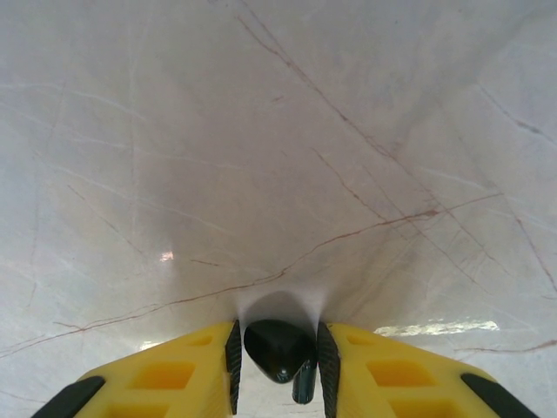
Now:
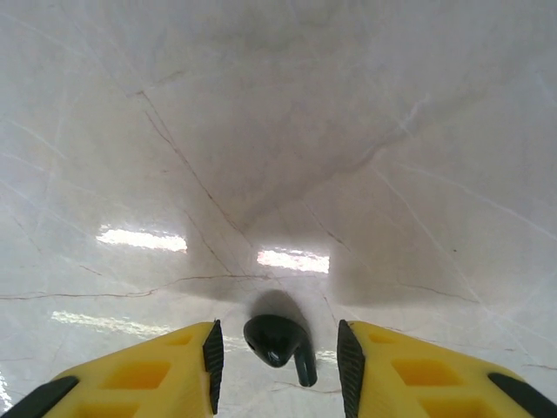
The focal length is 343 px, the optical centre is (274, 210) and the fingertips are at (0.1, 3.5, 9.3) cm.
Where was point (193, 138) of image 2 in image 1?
[309, 37]
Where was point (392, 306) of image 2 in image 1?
out of view
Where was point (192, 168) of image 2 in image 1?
[314, 83]
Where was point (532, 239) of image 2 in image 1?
out of view
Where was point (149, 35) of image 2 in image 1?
out of view
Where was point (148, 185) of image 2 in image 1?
[258, 125]
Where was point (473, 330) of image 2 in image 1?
out of view
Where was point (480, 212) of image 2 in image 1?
out of view
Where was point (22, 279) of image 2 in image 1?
[129, 293]
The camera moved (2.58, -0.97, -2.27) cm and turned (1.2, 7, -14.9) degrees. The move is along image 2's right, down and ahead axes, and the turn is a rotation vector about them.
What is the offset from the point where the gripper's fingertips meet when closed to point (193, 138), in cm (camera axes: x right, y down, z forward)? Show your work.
Match in image 1: (309, 37)
Lens distortion: small
With the camera's turn undone = (309, 37) rotated by (-1.2, -7, 14.9) degrees = (309, 57)
Parallax in x = 309 - 193 = 116 px
Pixels from centre = 309 - 274 = 35 px
Depth = (focal length * move right - pixels from centre * move ahead) / parallax = (343 * 2.58 - 35 * (-2.27)) / 116 = (884.94 - (-79.45)) / 116 = 964.39 / 116 = 8.3 cm
Right of the camera = (x - centre x) * depth / focal length = (193 - 274) * 8.3 / 343 = -2.0 cm
Down from the camera = (y - centre y) * depth / focal length = (138 - 210) * 8.3 / 343 = -1.7 cm
Offset = (right, down, depth) - fingertips = (-2.0, -1.7, 8.3) - (0.1, 3.5, 9.3) = (-2.1, -5.2, -1.0) cm
Would closing now pinch that exact spot? no
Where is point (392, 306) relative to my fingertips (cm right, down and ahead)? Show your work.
Match in image 1: out of view, so can't triangulate
Depth ~ 10.1 cm
Right of the camera = (x - centre x) * depth / focal length = (392 - 274) * 10.1 / 343 = 3.5 cm
Down from the camera = (y - centre y) * depth / focal length = (306 - 210) * 10.1 / 343 = 2.8 cm
Offset = (right, down, depth) - fingertips = (3.5, 2.8, 10.1) - (0.1, 3.5, 9.3) = (3.4, -0.7, 0.8) cm
Would closing now pinch that exact spot? maybe
